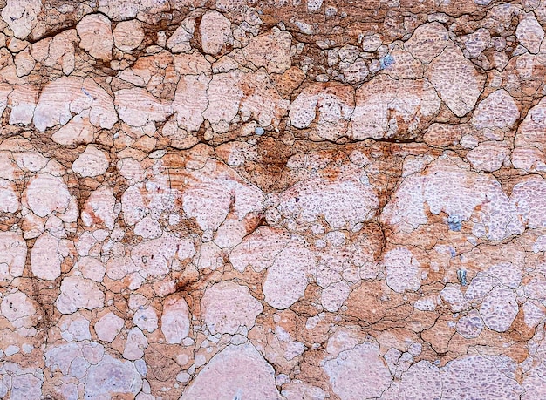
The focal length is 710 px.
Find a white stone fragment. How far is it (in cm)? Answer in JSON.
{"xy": [289, 274], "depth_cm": 49.6}
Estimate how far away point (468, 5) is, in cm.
49.7
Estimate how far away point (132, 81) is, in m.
0.512
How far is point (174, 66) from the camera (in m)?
0.511
